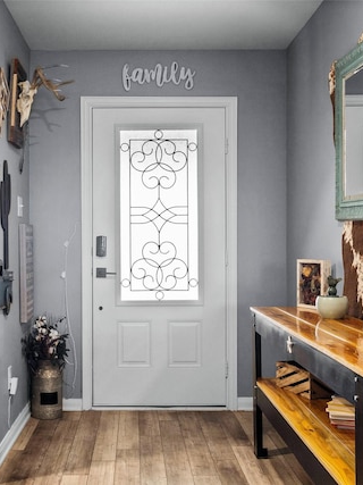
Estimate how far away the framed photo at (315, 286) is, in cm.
324.4
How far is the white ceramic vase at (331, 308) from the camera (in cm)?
277.5
